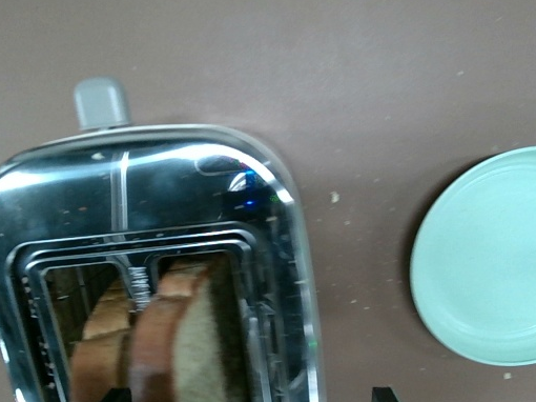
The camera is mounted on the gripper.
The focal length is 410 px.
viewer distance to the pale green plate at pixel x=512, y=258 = 0.367 m
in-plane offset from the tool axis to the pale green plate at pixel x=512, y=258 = 0.222 m right and 0.030 m up
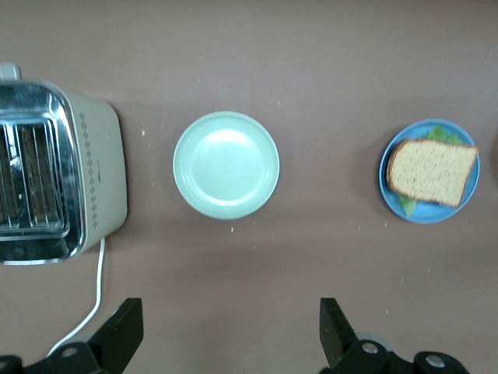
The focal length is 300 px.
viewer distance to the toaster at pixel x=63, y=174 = 0.398 m
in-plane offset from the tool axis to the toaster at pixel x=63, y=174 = 0.240 m left and 0.062 m up
